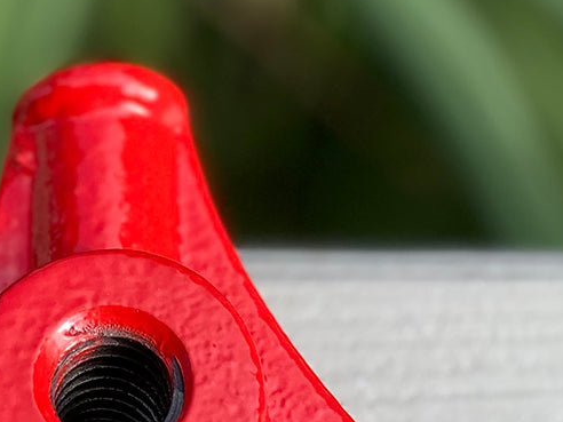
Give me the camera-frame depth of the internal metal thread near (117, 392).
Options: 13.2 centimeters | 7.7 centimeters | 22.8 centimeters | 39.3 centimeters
22.8 centimeters
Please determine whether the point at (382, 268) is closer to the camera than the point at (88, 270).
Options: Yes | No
No
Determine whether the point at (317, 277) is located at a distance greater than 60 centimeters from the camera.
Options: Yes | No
No
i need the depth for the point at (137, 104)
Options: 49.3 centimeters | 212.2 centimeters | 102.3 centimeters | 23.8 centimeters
23.8 centimeters
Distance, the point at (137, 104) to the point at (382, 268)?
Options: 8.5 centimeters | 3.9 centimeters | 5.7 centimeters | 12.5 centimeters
5.7 centimeters
